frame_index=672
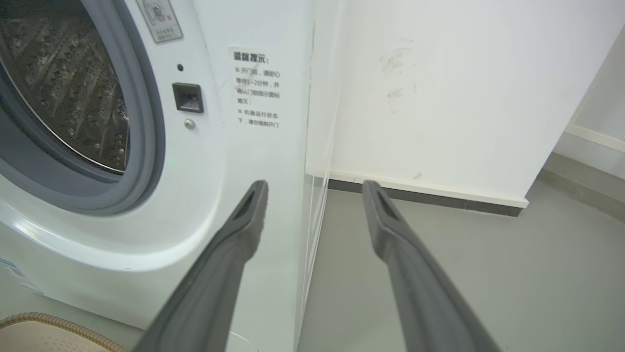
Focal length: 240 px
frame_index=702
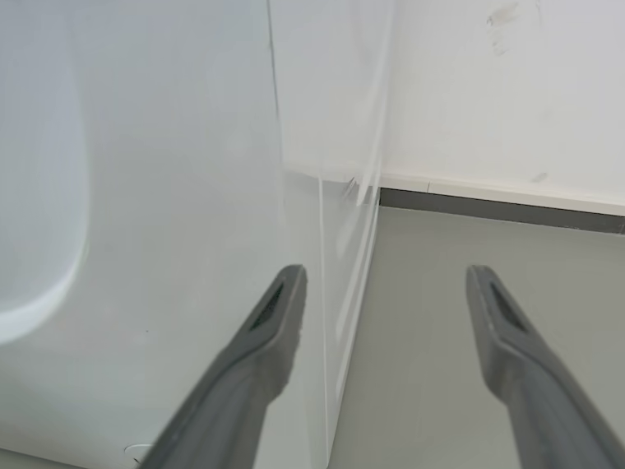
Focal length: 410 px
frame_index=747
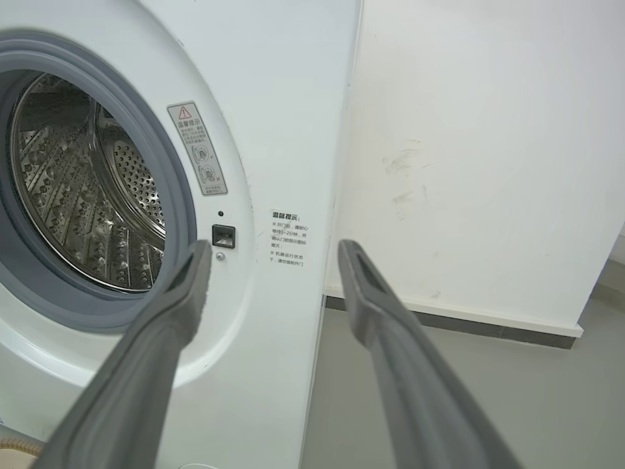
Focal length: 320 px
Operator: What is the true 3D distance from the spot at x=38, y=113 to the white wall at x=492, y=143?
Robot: approx. 894 mm
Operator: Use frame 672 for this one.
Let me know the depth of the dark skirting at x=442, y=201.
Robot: approx. 844 mm
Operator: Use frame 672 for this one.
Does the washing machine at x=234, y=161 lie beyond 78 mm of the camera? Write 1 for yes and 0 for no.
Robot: 1
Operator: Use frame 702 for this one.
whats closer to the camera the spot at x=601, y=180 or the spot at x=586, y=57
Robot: the spot at x=586, y=57
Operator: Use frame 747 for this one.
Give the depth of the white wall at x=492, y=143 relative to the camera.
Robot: approx. 788 mm
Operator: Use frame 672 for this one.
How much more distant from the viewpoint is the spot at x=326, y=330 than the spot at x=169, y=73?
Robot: approx. 312 mm
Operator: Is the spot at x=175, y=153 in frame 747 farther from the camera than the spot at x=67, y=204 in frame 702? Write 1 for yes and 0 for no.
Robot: 1
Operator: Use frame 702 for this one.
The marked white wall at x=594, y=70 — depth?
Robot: approx. 596 mm
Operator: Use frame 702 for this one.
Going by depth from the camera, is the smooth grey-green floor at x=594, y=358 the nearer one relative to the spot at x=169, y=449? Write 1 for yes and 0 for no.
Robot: 0
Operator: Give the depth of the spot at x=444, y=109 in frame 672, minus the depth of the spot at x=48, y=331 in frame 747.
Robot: 306 mm
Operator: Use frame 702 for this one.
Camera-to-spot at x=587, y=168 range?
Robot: approx. 681 mm
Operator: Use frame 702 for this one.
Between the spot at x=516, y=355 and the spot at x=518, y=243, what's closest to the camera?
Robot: the spot at x=516, y=355
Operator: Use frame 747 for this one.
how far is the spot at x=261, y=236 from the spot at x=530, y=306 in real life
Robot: approx. 908 mm
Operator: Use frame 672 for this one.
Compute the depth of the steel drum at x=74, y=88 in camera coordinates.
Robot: approx. 445 mm
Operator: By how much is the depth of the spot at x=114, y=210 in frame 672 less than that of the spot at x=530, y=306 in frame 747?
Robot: 628 mm
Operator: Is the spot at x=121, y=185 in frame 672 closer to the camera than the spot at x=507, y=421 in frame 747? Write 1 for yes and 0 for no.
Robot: 1
